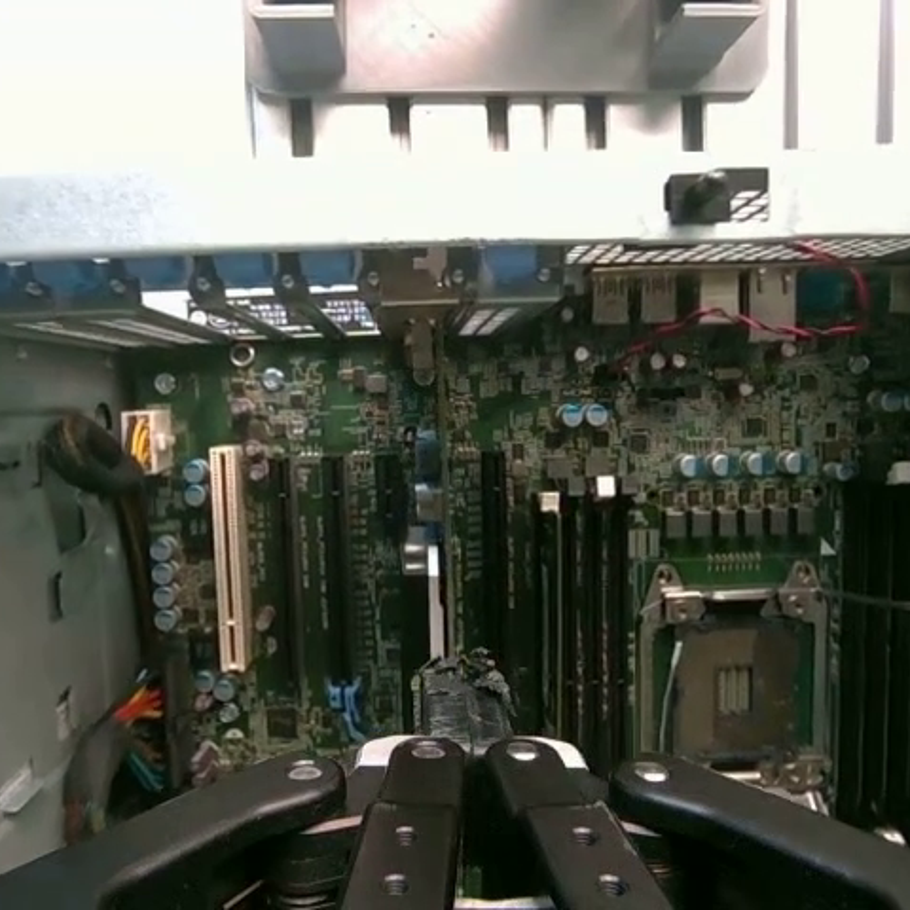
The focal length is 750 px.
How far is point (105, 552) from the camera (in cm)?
27.1
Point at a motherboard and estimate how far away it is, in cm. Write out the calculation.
Pixel: (592, 501)
Edge pixels: (150, 535), (843, 526)
Size in the image = sqrt((843 - 150)^2 + (535 - 526)^2) = 693 px
Actual size ≈ 27.5 cm
Distance from the camera = focal length * actual size / size in the image = 750 * 27.5 / 693 = 29.8 cm
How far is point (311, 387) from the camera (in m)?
0.289
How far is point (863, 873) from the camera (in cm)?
7.8
